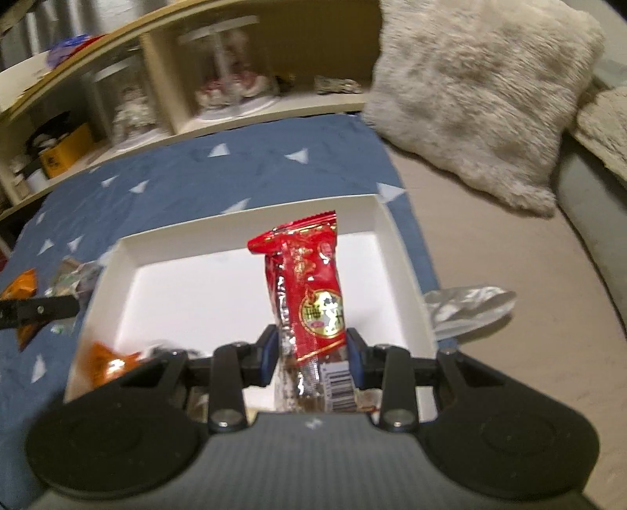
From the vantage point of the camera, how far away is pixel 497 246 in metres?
0.318

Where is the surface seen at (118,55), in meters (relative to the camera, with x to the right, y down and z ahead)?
(-0.443, -0.482, 0.418)

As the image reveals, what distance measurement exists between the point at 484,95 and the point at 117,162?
2.288 feet

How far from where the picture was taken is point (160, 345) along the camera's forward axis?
251 millimetres

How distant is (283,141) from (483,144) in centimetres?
31.7

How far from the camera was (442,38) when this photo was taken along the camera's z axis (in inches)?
10.76

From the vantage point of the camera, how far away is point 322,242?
0.158m

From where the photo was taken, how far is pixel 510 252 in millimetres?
310

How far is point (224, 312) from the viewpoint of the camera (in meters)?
0.285

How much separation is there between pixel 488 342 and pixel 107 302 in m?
0.412

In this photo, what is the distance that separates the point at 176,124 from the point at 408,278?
57.3cm

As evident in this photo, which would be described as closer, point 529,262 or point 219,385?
point 219,385

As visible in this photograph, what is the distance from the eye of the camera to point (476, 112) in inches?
11.95

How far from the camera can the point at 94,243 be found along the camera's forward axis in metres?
0.368

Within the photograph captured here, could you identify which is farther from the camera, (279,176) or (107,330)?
(279,176)

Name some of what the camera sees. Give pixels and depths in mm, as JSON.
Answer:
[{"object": "red snack packet", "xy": [310, 290], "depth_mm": 142}, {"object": "orange packet", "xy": [104, 363], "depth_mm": 220}, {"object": "silver packet", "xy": [466, 306], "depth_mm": 253}]

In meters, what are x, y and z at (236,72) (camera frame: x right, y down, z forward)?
(-0.157, -0.395, 0.483)

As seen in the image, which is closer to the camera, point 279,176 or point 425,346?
point 425,346
